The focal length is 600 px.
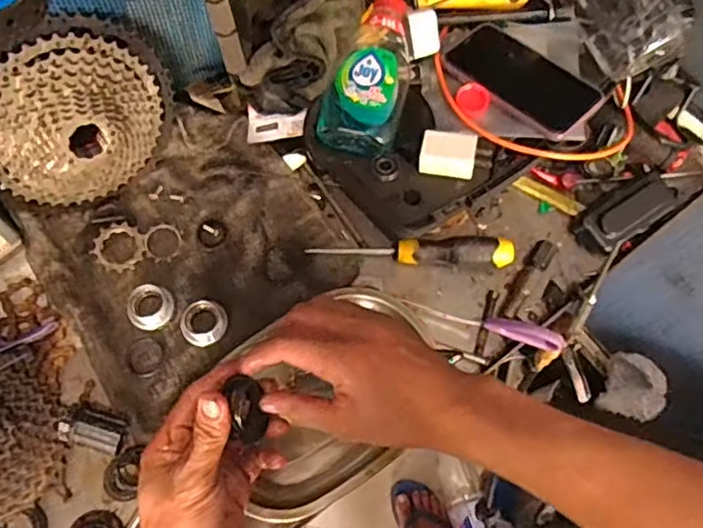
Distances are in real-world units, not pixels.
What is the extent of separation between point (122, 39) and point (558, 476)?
19.12 inches

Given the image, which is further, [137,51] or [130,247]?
[130,247]

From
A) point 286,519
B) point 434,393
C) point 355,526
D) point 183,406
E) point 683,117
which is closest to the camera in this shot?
point 434,393

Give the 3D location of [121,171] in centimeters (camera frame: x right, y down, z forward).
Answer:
(-23.0, -9.2, 59.1)

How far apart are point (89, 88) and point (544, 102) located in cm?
65.9

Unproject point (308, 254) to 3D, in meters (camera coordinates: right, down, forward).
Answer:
(-0.044, -0.010, 0.610)

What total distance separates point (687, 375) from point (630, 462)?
0.722 meters

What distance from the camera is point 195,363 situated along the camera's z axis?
0.561 metres

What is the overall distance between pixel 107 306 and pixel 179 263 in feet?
0.263

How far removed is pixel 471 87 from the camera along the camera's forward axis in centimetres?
58.9

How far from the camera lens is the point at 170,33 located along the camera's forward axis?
22.61 inches

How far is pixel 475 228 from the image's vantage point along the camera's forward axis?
636mm

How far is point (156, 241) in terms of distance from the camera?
60.3 centimetres

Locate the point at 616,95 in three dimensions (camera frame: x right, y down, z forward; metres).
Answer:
(0.289, -0.183, 0.662)

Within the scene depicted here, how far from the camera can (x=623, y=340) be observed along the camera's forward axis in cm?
106.5

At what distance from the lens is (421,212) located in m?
0.568

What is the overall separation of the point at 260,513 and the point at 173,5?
1.519 ft

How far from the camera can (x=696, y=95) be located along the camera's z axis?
2.196 feet

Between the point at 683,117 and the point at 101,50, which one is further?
the point at 683,117

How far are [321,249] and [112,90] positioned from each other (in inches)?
9.58

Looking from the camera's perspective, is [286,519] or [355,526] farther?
[355,526]

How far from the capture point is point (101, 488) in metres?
0.514

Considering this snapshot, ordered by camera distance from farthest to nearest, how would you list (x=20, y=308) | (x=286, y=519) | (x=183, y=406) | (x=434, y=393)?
1. (x=20, y=308)
2. (x=286, y=519)
3. (x=183, y=406)
4. (x=434, y=393)
